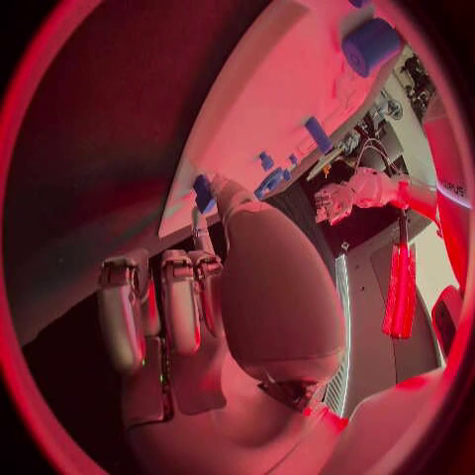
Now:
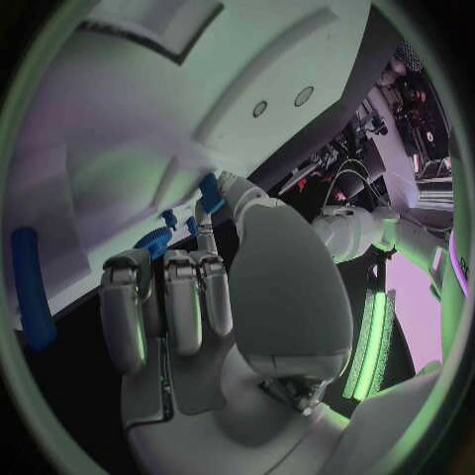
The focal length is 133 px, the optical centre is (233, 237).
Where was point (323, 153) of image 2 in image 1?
[346, 138]
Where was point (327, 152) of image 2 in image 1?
[350, 137]
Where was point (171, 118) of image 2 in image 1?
[326, 114]
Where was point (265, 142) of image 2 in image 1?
[332, 128]
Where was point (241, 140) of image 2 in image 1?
[329, 125]
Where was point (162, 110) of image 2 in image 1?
[328, 112]
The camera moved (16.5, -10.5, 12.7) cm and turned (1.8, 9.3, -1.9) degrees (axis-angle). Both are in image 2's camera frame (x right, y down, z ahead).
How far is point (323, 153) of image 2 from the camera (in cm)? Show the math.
In image 1: (346, 138)
Lens distortion: too large to triangulate
Depth ≈ 100.1 cm
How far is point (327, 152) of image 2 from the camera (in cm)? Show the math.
In image 1: (350, 137)
Lens distortion: too large to triangulate
Depth ≈ 91.8 cm
